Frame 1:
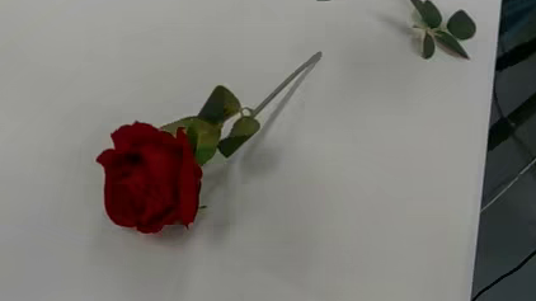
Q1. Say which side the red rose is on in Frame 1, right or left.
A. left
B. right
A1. A

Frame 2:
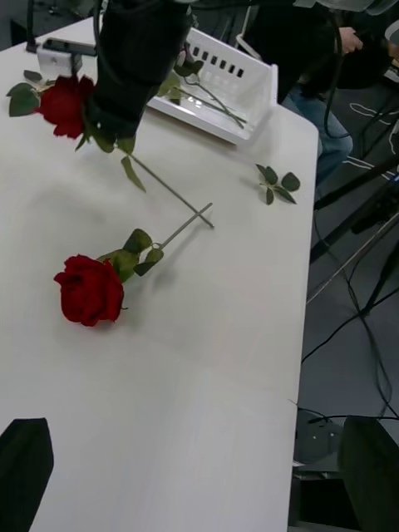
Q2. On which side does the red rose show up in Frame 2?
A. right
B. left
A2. B

